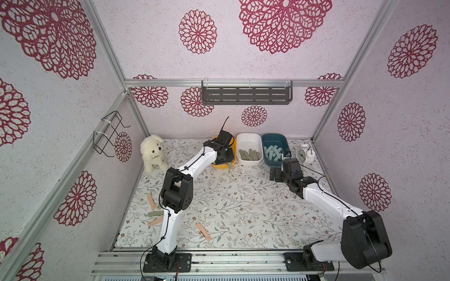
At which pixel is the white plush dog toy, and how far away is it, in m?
(153, 157), 0.966 m
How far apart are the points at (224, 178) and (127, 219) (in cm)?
54.6
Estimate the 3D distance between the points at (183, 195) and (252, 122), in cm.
79.4
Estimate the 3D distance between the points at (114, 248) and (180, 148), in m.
0.646
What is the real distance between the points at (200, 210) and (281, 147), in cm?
67.5
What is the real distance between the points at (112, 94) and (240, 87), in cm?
67.0
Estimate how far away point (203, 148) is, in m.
0.675
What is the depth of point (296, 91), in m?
1.008
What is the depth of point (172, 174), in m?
0.564
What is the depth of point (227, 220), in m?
0.879
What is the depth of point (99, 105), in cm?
77.6
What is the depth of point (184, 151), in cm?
116.8
